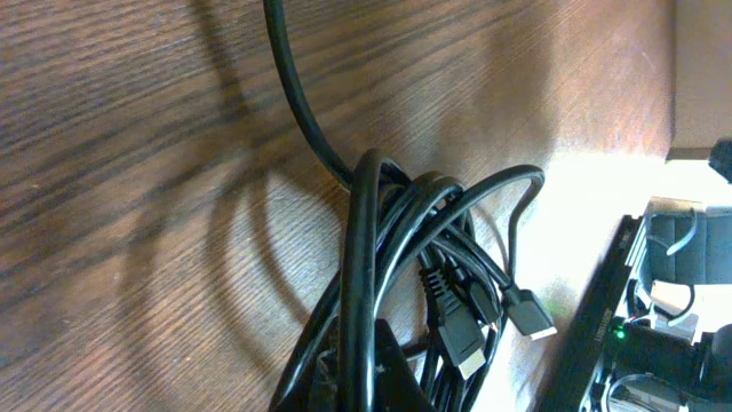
Prompt: How far does the spot at pixel <128, 232> lie from the point of view of this shot?
Response: 10.6 cm

Prompt: between the spot at pixel <561, 309> and the spot at pixel <116, 201> which is further from camera
Response: the spot at pixel <561, 309>

Prompt: From where the camera stands, is the spot at pixel <296, 16> or the spot at pixel <593, 197> closer?
Response: the spot at pixel <296, 16>

Prompt: what depth is the spot at pixel <428, 116> at
Response: 19.5 cm

Prompt: Say the depth of the spot at pixel <424, 100>.
Response: 19.1 cm

Prompt: From the spot at pixel <561, 309>, how far is the spot at pixel <428, 116>?
Response: 26.8 cm

